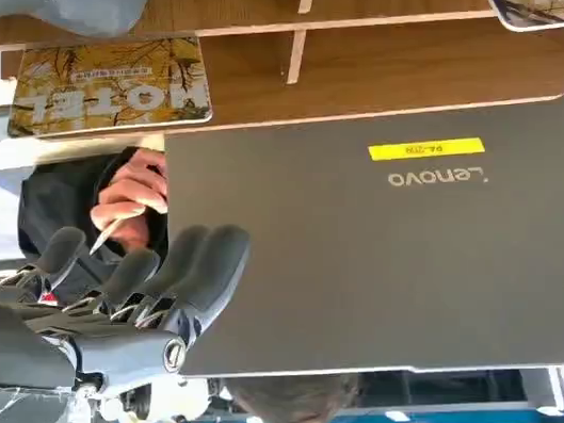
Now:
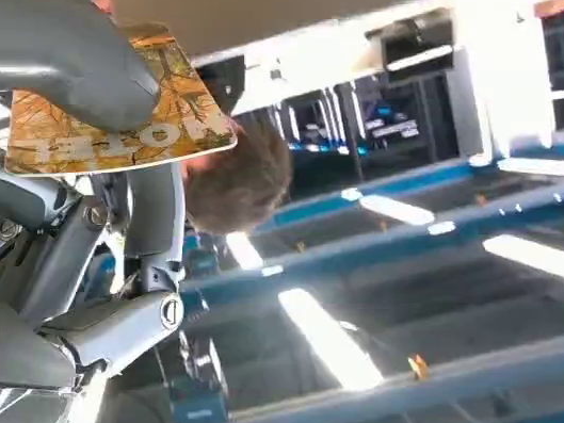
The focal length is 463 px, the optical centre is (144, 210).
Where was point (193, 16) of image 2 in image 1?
[253, 323]
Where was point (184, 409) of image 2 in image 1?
out of view
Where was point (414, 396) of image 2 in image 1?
out of view
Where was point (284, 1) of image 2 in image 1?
[351, 330]
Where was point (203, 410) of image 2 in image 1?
out of view
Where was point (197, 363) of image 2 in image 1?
out of view
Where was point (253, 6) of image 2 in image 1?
[317, 328]
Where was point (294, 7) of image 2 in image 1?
[362, 340]
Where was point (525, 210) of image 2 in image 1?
out of view
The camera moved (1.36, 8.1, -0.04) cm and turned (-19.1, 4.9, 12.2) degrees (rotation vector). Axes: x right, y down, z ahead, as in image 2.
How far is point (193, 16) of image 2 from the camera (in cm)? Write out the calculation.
Same point in image 1: (253, 323)
Lens distortion: small
Corrected for the turn = (253, 323) rotated by (19.1, -4.9, -12.2) degrees = (215, 146)
Shift in y = 146 - 16 = 130 px
Pixels from centre = 146 - 210 = -64 px
Depth = (focal length · move down - pixels from centre · move ahead) / shift = (463 · 8.1 - (-64) · (-0.04)) / 130 = (3750.3 - 2.56) / 130 = 3747.74 / 130 = 28.8 cm
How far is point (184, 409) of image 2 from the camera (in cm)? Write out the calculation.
Same point in image 1: out of view, so can't triangulate
Estimated depth ≈ 213.4 cm
